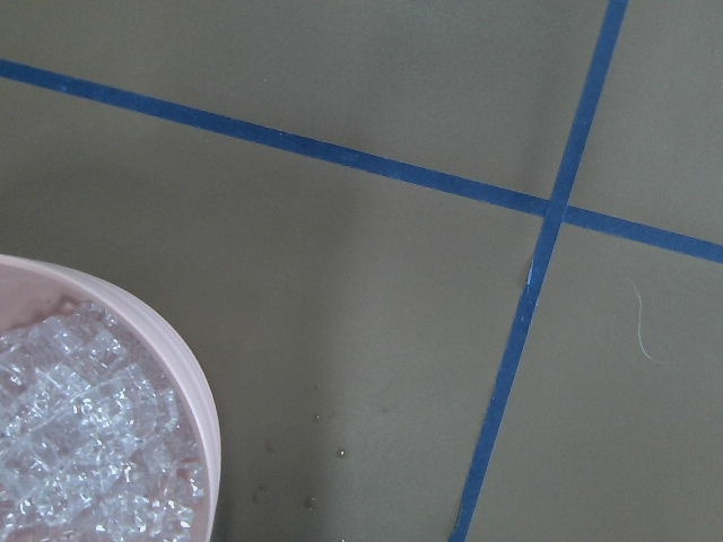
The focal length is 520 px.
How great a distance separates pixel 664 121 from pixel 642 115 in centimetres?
1.3

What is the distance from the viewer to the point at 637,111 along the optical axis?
0.955 feet

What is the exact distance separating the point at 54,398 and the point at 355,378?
159 millimetres

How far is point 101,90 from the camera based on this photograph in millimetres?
299

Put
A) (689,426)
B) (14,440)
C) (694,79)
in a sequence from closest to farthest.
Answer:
(14,440) → (694,79) → (689,426)

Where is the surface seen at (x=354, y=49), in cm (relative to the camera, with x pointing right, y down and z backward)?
(-0.5, -12.3, -29.2)

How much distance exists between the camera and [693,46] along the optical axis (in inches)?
11.28

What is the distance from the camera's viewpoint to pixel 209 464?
21.9 cm

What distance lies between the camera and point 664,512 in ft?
1.031

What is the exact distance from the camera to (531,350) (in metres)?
0.306

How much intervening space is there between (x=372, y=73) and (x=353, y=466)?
231 mm

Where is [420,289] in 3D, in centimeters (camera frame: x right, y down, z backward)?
(3.4, 1.2, -30.5)

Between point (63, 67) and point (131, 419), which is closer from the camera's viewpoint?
point (131, 419)

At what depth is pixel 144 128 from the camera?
0.986ft

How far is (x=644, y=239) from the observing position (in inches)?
11.74

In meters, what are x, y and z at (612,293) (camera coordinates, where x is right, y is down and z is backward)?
(0.144, 0.014, -0.302)

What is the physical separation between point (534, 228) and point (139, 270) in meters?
0.232

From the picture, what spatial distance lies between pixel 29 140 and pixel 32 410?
0.505 feet

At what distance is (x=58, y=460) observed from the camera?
0.861 ft

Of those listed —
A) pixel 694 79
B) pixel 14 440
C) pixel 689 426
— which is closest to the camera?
pixel 14 440

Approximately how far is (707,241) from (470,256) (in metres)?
0.135

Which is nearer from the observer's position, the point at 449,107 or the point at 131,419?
the point at 131,419
